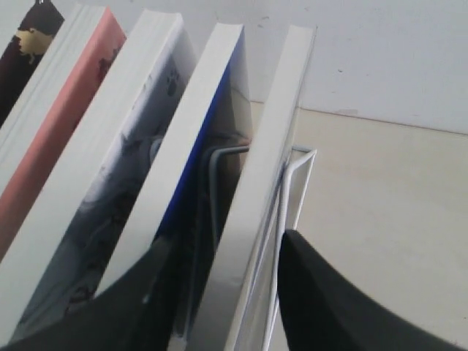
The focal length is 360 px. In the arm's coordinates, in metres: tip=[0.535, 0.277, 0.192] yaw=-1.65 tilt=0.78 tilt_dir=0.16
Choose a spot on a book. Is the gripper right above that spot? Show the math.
Book: pixel (26, 47)
Going straight down, the gripper lands at: (230, 256)
Offset right in the image ≈ -0.113 m
Offset up in the image ≈ 0.110 m
Image right, in the arm's axes = (cos(yaw), sin(yaw)) = (cos(-1.65), sin(-1.65)) = (-0.079, -0.997)
Image up, in the arm's axes = (-sin(yaw), cos(yaw)) = (0.997, -0.079)
Move = offset right × image right + offset up × image up = -0.113 × (-0.079, -0.997) + 0.110 × (0.997, -0.079) = (0.119, 0.104) m
New position = tip + move = (0.535, 0.277) + (0.119, 0.104) = (0.654, 0.381) m
Length of the move = √(0.119² + 0.104²) = 0.158 m
Lined up (within 0.02 m)? 0.158 ≥ 0.02, so no
